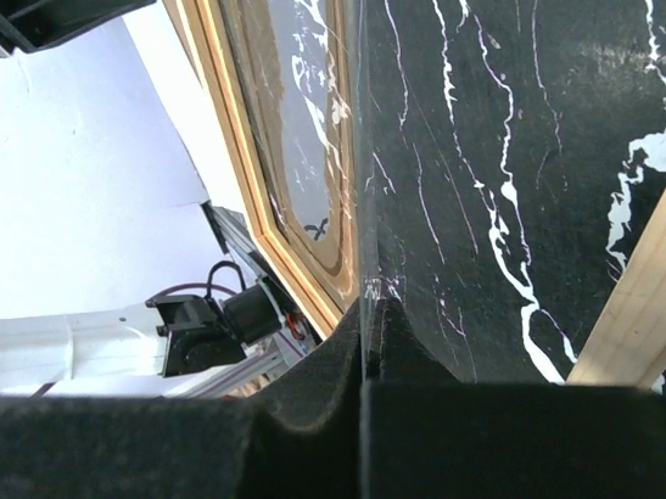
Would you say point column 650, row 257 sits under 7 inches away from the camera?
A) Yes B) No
A
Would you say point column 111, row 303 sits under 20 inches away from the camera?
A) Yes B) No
B
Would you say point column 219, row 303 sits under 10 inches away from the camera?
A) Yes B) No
B
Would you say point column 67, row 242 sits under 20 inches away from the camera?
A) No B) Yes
A
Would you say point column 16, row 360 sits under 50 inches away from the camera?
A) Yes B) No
A
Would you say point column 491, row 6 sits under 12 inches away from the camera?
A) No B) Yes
B
